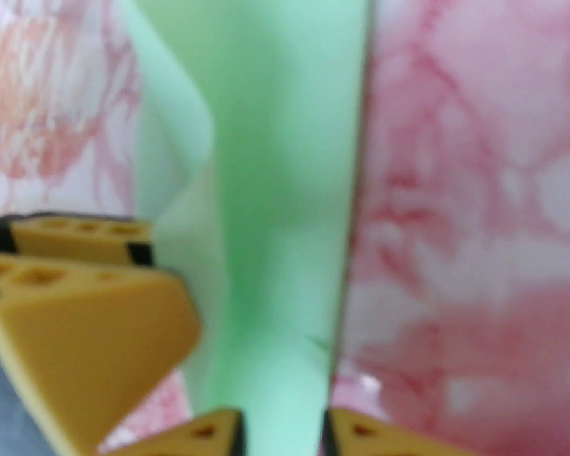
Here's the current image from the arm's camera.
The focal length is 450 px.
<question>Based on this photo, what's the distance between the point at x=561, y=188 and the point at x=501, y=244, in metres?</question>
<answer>0.016 metres.</answer>
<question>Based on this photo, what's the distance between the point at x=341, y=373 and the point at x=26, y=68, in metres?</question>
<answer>0.316 metres.</answer>
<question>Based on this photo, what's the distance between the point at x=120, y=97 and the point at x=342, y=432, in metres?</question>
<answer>0.148 metres.</answer>
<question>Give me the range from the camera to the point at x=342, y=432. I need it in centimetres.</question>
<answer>7.8 centimetres.</answer>
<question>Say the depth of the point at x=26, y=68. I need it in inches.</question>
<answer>10.9 inches.</answer>
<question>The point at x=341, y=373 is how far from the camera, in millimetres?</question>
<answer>105 millimetres.</answer>
